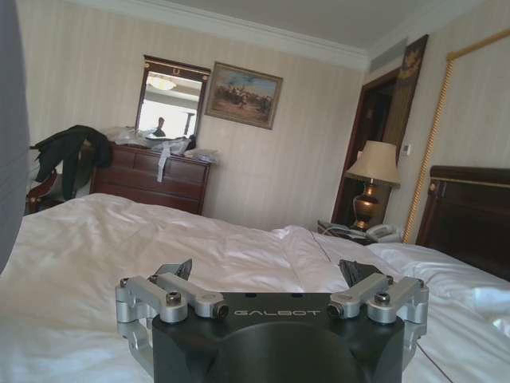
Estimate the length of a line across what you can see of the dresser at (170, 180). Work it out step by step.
Real size ≈ 105.0 cm
Edges: (105, 168), (206, 188)
Size in the image = √((206 − 105)² + (188 − 168)²) = 103 px
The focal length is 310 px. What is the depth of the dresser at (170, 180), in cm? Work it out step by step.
Depth = focal length × real size ÷ size in the image = 310 × 105.0 ÷ 103 = 316.0 cm
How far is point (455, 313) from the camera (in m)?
0.89
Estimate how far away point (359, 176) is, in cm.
247.9
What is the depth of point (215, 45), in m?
3.58
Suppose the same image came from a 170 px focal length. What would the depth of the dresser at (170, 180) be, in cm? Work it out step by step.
Depth = focal length × real size ÷ size in the image = 170 × 105.0 ÷ 103 = 173.3 cm
